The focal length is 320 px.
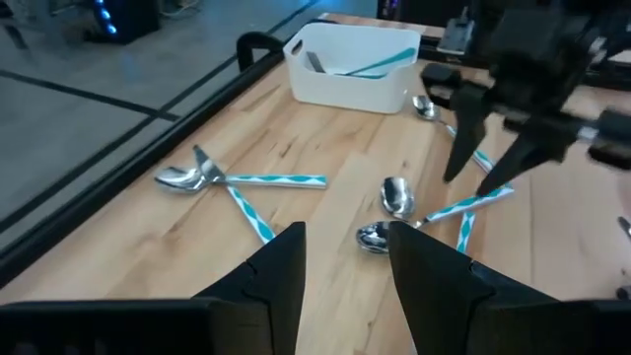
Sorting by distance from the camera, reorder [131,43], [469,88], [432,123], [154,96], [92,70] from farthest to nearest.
[131,43], [92,70], [154,96], [432,123], [469,88]

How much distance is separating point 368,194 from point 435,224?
8.0 cm

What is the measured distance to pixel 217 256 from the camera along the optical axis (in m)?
0.316

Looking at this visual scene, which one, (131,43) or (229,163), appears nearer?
(229,163)

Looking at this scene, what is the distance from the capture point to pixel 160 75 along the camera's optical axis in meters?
2.366

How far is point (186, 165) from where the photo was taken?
1.361 feet

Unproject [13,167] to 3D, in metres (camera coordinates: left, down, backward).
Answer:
(1.601, -0.071, -1.659)

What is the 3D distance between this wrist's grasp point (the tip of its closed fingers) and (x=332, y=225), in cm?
23.4

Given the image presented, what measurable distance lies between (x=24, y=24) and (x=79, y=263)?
11.647ft

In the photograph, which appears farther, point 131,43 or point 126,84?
point 131,43

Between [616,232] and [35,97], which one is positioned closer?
[616,232]

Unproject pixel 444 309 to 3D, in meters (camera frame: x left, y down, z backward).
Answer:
(-0.027, 0.028, -0.070)

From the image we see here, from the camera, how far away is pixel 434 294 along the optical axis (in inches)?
2.89

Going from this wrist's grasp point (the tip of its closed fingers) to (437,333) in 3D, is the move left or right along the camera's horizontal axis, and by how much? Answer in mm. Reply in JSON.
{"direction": "right", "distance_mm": 17}

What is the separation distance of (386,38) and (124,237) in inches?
18.54

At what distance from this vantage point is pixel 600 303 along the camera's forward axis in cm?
3.6

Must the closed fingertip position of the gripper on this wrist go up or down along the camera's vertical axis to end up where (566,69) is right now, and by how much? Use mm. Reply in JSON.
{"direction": "up", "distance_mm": 102}

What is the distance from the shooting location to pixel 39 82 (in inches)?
91.89

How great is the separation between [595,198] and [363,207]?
0.869ft

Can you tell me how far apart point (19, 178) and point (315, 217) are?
1957mm

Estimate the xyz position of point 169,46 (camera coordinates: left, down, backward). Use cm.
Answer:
(129.0, -115.3, -273.4)

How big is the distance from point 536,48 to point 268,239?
26.9cm

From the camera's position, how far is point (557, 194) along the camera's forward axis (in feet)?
1.197

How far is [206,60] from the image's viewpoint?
252.3cm

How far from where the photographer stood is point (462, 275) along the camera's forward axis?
67 millimetres

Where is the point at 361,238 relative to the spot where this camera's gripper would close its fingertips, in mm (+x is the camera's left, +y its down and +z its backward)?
(-30, 36, -196)

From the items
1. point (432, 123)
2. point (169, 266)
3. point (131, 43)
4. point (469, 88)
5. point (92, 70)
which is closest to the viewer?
point (469, 88)
